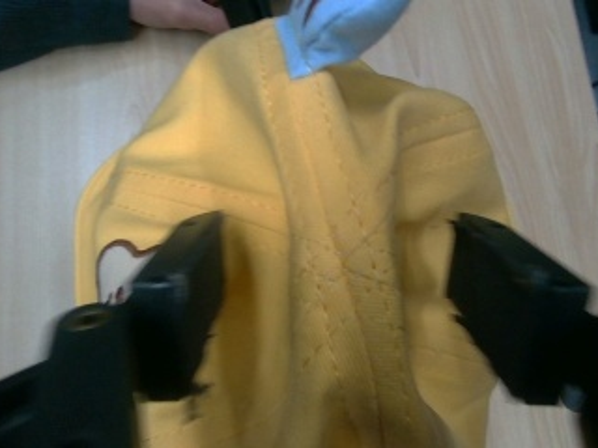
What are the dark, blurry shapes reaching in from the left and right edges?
They look like the black fingers of the gripper that the camera is mounted on.
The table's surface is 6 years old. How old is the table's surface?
6 years old
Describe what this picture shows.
A yellow stitched fabric item, possibly a hat, lies on a pale wood-grain surface with a light blue piece of fabric at its top. Black gripper parts come in from both sides. Part of a person's hand and a dark sleeve can be seen near the upper left.
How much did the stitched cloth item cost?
The photo doesn't show a price, so I can't tell what it cost.
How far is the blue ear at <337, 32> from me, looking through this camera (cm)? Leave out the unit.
10
